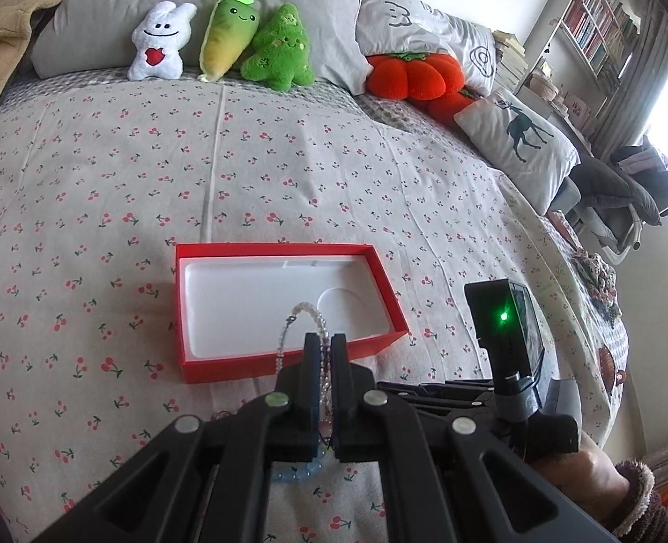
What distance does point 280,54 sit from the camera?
44.8 centimetres

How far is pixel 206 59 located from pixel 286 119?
24.7cm

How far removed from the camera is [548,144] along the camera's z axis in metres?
0.640

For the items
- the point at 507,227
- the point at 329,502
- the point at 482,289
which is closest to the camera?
the point at 482,289

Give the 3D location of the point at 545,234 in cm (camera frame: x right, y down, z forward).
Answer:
(47.0, -8.1, 50.9)

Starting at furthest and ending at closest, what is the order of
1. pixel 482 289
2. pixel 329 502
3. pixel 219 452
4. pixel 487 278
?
pixel 487 278 → pixel 329 502 → pixel 482 289 → pixel 219 452

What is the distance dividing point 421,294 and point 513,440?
23.7cm

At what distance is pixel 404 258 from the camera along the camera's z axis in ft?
1.171

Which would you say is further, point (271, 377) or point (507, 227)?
point (507, 227)

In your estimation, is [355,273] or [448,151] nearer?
[355,273]

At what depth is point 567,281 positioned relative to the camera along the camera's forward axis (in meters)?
0.446

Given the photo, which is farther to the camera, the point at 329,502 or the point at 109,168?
the point at 109,168

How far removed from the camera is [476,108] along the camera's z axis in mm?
702

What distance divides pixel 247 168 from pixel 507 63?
1.242 meters

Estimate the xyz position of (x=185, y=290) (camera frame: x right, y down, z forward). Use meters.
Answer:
(-0.108, 0.014, 0.190)

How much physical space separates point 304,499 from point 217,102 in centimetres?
48.4

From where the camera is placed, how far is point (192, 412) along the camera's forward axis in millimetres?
176

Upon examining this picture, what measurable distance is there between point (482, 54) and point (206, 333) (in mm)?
1292

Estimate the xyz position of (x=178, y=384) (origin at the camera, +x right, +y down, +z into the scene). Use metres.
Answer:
(-0.117, 0.086, 0.183)

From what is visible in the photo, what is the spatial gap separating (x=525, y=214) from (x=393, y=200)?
0.366 m

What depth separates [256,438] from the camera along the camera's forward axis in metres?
0.061

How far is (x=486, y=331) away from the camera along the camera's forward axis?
0.463 ft

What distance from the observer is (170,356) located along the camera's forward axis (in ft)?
0.629
